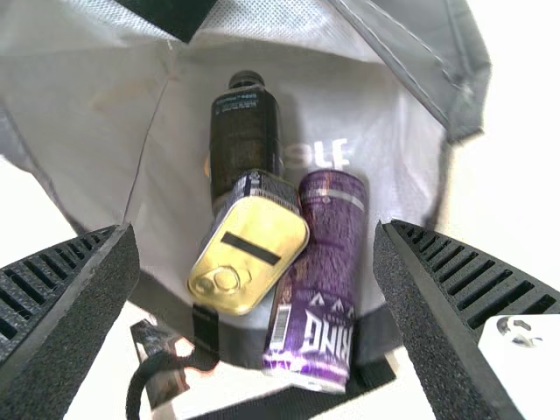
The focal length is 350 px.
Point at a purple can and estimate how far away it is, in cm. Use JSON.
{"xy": [308, 349], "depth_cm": 20.1}
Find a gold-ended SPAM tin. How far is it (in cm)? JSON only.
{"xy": [257, 235], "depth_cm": 22.8}
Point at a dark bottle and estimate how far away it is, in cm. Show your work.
Pixel: (246, 115)
Endpoints: (210, 143), (279, 141)
Apparent size = √((279 − 210)² + (143 − 141)²) = 69 px
Physical size ≈ 6.2 cm
Depth = focal length × physical size ÷ apparent size = 350 × 6.2 ÷ 69 = 31.4 cm
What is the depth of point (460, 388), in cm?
6.0
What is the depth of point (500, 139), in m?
0.324
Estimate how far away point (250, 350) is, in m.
0.256
